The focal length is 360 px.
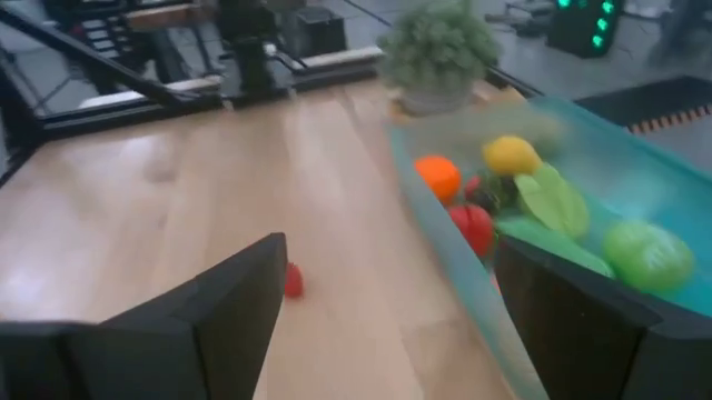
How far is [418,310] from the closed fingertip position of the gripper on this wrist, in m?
0.176

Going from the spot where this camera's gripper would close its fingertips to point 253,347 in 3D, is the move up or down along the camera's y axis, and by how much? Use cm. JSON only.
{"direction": "down", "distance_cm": 1.8}

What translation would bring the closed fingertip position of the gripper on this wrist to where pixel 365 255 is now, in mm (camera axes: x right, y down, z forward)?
(-1, 32, 208)

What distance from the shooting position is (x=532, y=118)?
0.386 meters

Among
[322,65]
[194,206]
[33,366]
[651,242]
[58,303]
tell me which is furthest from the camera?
[322,65]

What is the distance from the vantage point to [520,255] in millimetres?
92

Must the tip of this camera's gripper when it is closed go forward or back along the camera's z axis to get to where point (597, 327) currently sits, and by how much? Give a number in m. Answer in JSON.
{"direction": "back", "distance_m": 0.042}

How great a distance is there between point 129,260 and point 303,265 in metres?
0.170

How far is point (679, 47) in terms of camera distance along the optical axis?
10.167 feet

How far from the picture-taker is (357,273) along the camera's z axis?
301 millimetres

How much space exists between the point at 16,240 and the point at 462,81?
522 millimetres

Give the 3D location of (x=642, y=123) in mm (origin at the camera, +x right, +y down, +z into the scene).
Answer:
(1743, -446, 2156)

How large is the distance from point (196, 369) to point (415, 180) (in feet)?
0.823

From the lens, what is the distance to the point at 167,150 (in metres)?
0.511

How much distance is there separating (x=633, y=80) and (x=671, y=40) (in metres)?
0.686

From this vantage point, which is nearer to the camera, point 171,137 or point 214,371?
point 214,371

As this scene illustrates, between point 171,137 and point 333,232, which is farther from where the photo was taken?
point 171,137

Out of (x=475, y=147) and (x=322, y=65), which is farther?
(x=322, y=65)

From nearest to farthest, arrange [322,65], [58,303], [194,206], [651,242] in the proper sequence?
[651,242], [58,303], [194,206], [322,65]

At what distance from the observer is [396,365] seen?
23.7 centimetres

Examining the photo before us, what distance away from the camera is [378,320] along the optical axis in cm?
26.4

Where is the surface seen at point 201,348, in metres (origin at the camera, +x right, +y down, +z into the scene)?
(-0.027, 0.026, 0.063)

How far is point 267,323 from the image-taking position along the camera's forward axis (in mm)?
96

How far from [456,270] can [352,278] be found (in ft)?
0.279

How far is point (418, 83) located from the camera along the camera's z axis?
0.434 metres

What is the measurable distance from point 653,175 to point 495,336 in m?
0.203

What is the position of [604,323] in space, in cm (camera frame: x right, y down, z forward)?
(4.6, 2.3, 6.5)
